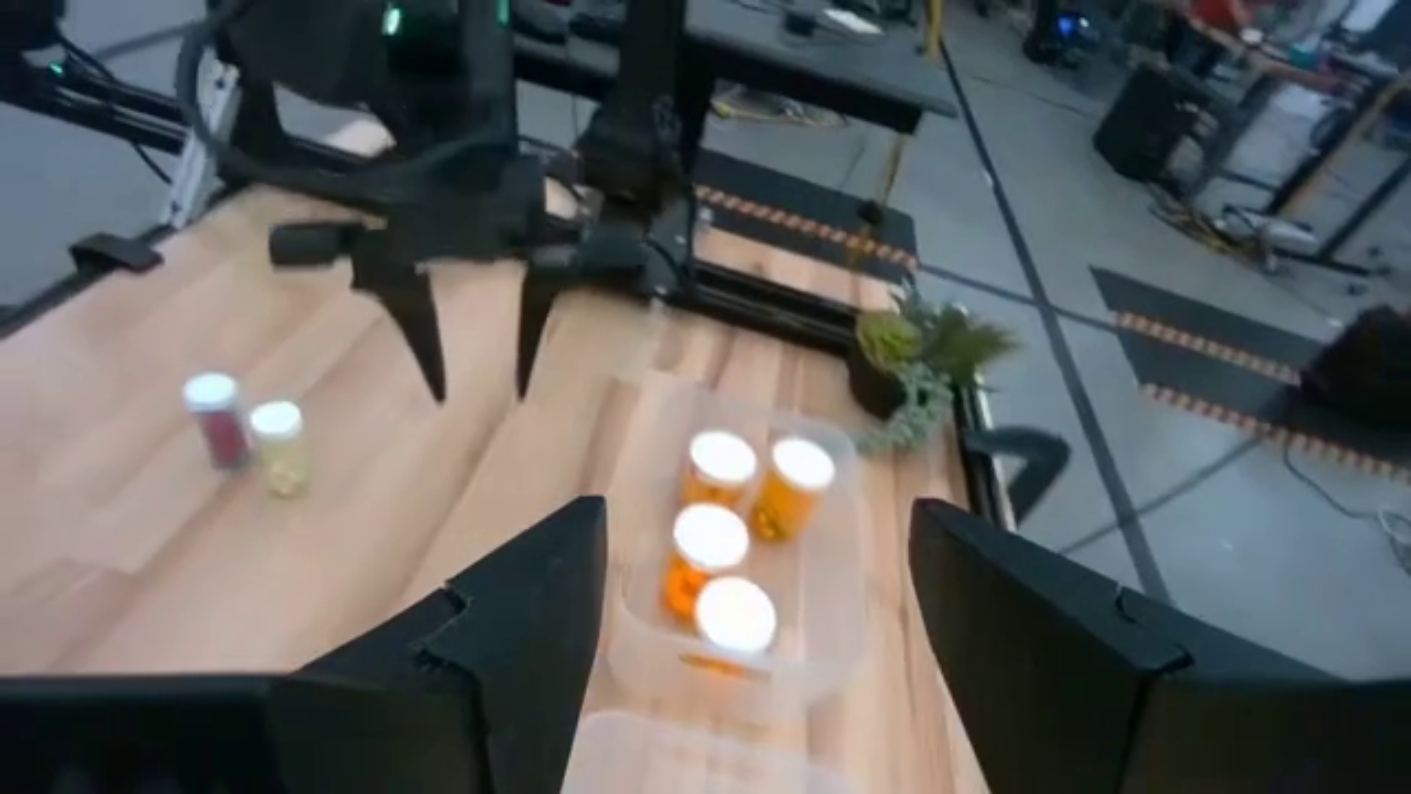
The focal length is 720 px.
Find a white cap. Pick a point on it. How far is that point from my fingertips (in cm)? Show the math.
Where the fingertips would meet: at (768, 523), depth ≈ 10.9 cm
White cap: at (737, 620), depth ≈ 39.0 cm
Forward = object depth - fingertip depth = 39.0 - 10.9 = 28.1 cm
Right of the fingertips ≈ 1.0 cm
Down from the fingertips ≈ 10.1 cm
Total distance = sqrt(forward^2 + right^2 + down^2) = sqrt(28.1^2 + 1.0^2 + 10.1^2) = 29.9 cm
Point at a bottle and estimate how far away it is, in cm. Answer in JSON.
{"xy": [276, 420], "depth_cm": 42.2}
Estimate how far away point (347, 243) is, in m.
0.34
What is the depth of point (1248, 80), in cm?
386.3
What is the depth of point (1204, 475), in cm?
220.5
